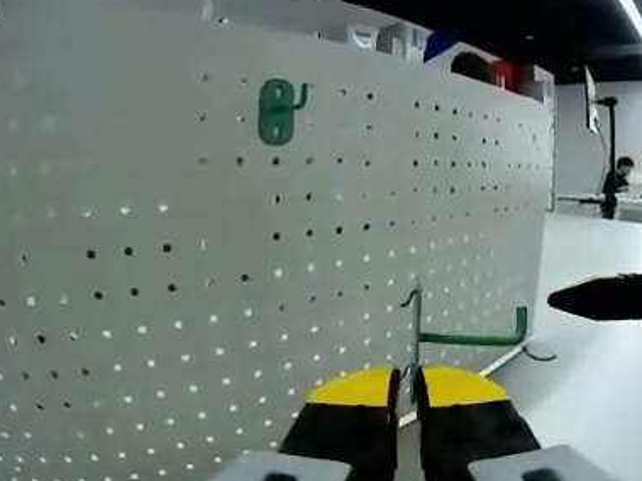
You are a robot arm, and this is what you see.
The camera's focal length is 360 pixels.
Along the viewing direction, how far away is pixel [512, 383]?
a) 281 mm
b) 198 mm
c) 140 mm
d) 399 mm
d) 399 mm

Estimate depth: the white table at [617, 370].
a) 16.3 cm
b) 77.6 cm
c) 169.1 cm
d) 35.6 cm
d) 35.6 cm

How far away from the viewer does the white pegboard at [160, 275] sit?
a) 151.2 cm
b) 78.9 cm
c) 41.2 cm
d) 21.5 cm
d) 21.5 cm

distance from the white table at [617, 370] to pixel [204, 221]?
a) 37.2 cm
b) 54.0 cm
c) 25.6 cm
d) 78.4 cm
b) 54.0 cm

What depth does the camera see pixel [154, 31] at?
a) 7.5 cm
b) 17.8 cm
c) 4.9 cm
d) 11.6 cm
b) 17.8 cm

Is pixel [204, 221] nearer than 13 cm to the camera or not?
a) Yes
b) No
b) No

